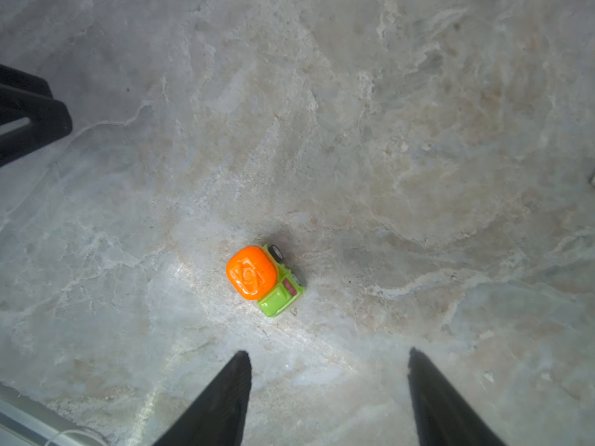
how far forward must the claw go to be level with the green truck near (264, 280)
Answer:
6.0 cm
To get my fingers lined up with the green truck near (264, 280), which way and how far do I move sideways?
Answer:
Left: 3.8 cm
